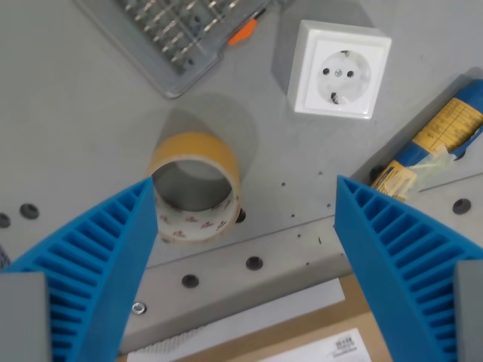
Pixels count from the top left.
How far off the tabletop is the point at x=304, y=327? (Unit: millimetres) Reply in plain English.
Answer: It's 53 millimeters up.
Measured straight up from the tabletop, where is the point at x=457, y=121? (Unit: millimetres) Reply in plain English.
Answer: Its height is 27 millimeters.
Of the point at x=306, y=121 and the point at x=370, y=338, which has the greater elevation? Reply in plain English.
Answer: It's the point at x=370, y=338.
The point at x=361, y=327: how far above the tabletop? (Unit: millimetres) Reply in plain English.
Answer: Its height is 63 millimeters.
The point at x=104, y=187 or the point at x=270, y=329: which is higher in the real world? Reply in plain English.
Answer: The point at x=270, y=329 is higher.
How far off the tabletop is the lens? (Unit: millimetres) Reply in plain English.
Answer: It's 385 millimeters up.
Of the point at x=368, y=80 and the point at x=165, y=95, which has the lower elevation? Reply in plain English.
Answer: The point at x=165, y=95 is lower.
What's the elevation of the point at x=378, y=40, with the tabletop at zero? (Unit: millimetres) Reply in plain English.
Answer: Its height is 47 millimeters.
